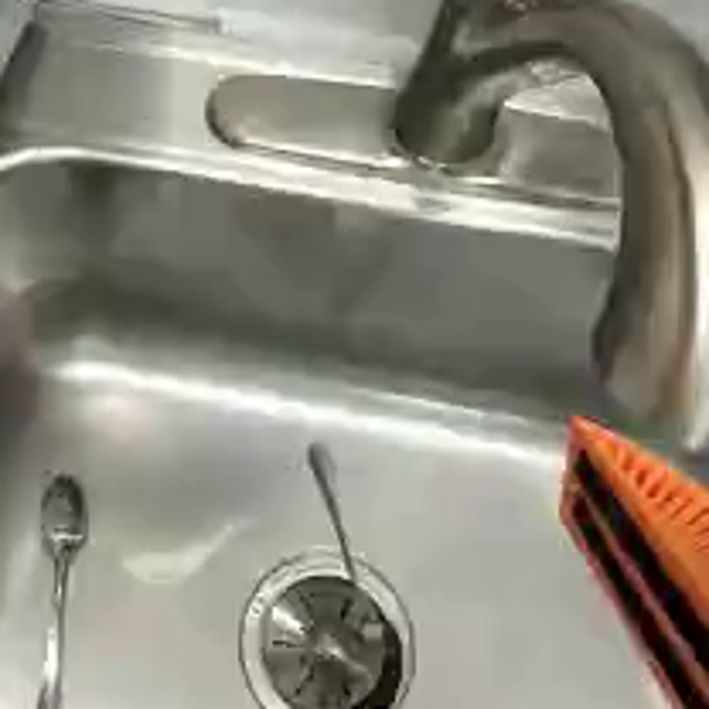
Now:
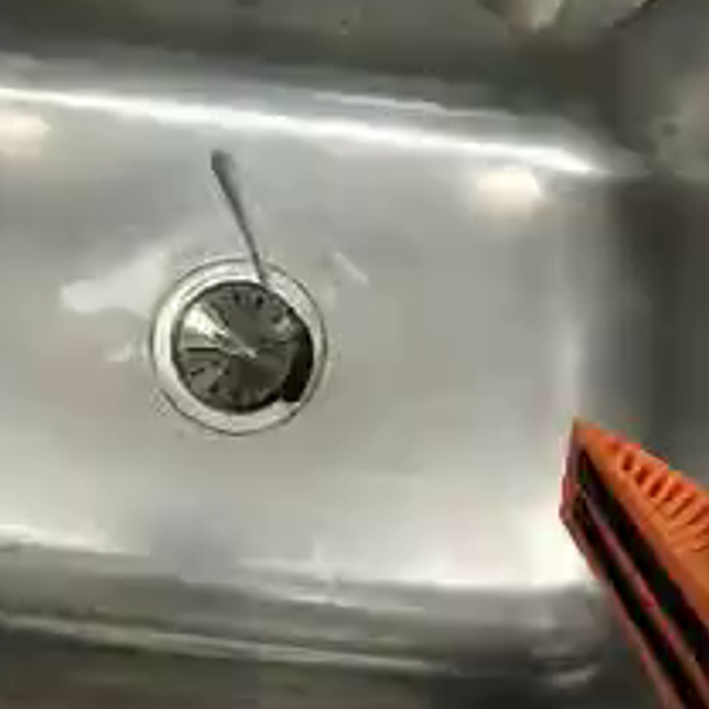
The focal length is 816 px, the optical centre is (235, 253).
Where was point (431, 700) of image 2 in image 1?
out of view
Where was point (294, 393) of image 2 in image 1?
[382, 704]
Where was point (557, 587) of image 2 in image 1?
out of view
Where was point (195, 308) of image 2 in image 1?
[285, 601]
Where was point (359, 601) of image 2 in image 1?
out of view
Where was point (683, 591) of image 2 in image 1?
on the gripper
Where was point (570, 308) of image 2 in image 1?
hidden
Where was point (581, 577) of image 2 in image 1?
out of view
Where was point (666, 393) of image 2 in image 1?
out of view
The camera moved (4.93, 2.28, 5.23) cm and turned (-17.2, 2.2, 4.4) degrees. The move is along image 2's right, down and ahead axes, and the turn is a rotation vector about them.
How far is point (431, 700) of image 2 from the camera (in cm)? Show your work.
Same point in image 1: out of view, so can't triangulate
Depth ≈ 42.9 cm
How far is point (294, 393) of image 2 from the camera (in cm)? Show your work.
Same point in image 1: (382, 704)
Lens distortion: small
Corrected for the turn = (382, 704) rotated by (17.2, -2.2, -4.4) degrees = (358, 411)
Disparity in x = 358 − 294 = 64 px
Pixels from centre = 358 − 235 = 123 px
Depth = (focal length × move right − pixels from centre × move ahead) ÷ disparity = (816 × 4.93 − 123 × 5.23) ÷ 64 = (4022.88 − 643.29) ÷ 64 = 3379.59 ÷ 64 = 52.8 cm
